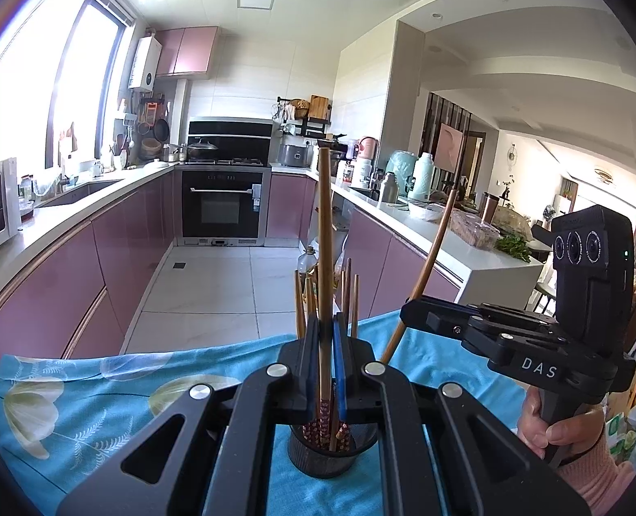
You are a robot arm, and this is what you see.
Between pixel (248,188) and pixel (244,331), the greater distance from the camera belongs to pixel (248,188).
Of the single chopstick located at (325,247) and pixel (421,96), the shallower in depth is the single chopstick located at (325,247).
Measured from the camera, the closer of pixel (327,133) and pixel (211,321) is pixel (211,321).
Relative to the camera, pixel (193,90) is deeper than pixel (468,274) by 1.37 m.
